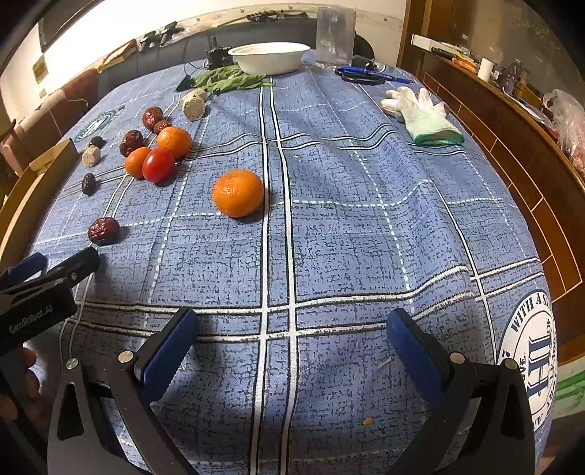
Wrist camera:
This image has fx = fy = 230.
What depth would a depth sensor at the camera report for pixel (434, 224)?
115 millimetres or so.
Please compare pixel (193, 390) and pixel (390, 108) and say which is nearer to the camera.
Pixel (193, 390) is closer.
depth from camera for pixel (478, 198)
Estimated at 147 millimetres.
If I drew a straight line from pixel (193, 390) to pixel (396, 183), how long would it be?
Looks like 189 millimetres.
